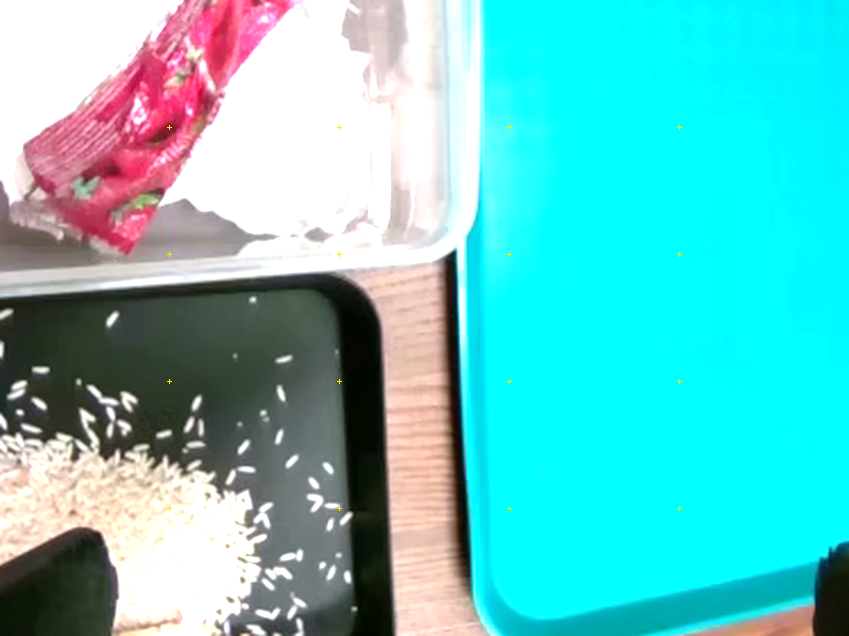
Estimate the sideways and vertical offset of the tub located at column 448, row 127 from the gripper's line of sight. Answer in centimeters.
Left by 0.6 cm and up by 2.1 cm
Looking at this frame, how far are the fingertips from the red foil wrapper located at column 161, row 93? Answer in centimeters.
21.6 cm
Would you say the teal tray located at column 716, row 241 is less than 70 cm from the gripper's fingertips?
Yep
